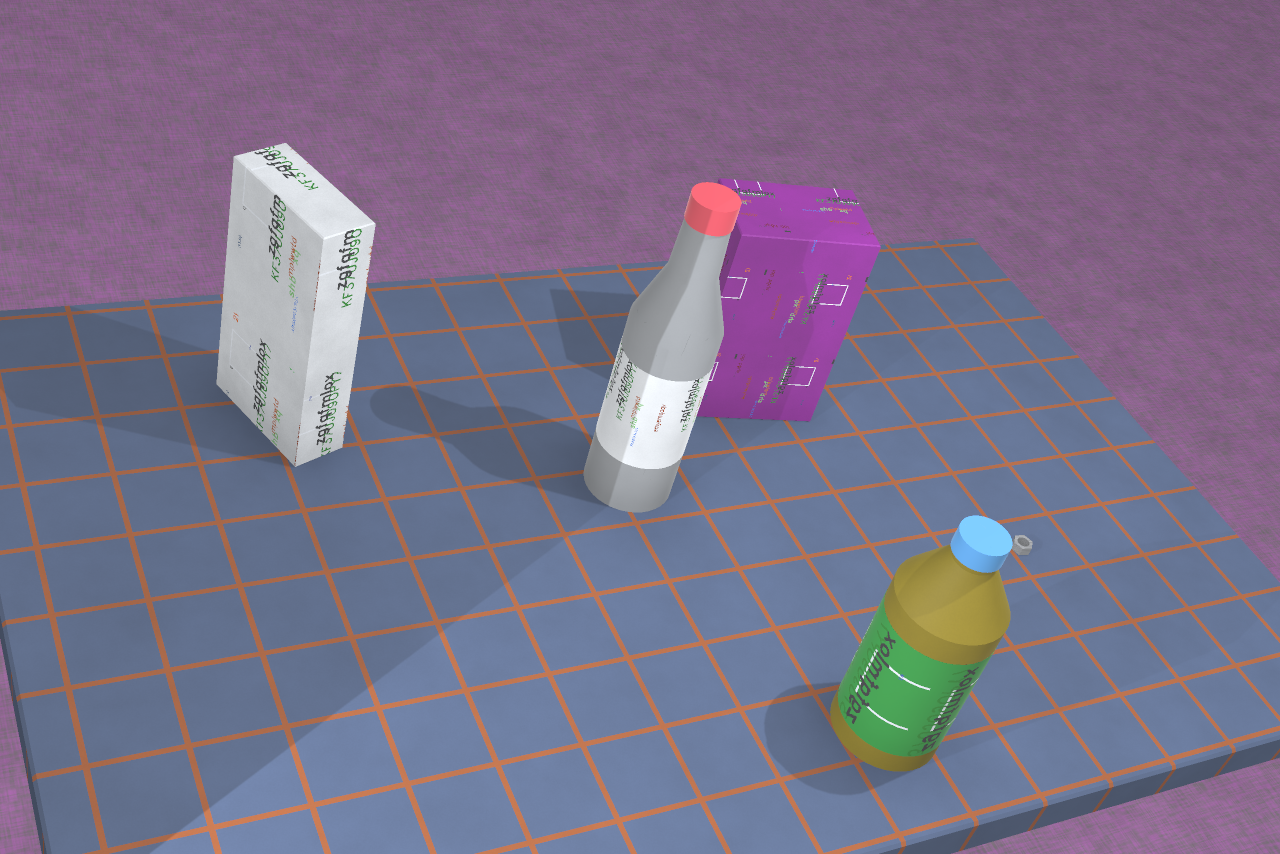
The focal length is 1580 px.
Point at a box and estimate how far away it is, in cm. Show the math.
Pixel: (786, 298)
Endpoints: (781, 419), (801, 186)
Apparent size = √((801 − 781)² + (419 − 186)²) = 234 px
Physical size ≈ 17.1 cm
Distance from the camera = focal length × physical size ÷ apparent size = 1580 × 17.1 ÷ 234 = 115.5 cm
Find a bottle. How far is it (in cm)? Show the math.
Pixel: (664, 362)
Endpoints: (624, 332), (714, 362)
Apparent size = √((714 − 624)² + (362 − 332)²) = 95 px
Physical size ≈ 5.8 cm
Distance from the camera = focal length × physical size ÷ apparent size = 1580 × 5.8 ÷ 95 = 96.5 cm
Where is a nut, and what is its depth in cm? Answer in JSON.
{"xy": [1021, 545], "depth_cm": 109.6}
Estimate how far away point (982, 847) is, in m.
1.684
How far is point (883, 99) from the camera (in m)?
2.917
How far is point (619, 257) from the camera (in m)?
2.341
